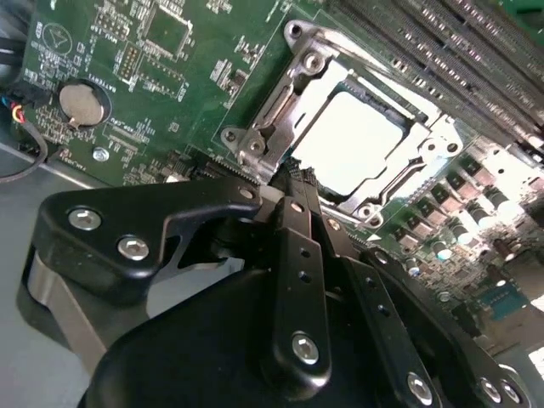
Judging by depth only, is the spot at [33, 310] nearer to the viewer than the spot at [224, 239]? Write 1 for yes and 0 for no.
1
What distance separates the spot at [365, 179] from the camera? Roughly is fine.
7 in
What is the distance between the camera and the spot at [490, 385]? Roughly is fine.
3 in
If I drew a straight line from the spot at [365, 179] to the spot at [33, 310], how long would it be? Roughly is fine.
6 in
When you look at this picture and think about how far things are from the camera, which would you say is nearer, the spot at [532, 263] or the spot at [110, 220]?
the spot at [110, 220]
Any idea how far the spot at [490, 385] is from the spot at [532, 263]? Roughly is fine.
6 in
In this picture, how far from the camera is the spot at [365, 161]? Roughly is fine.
6 in
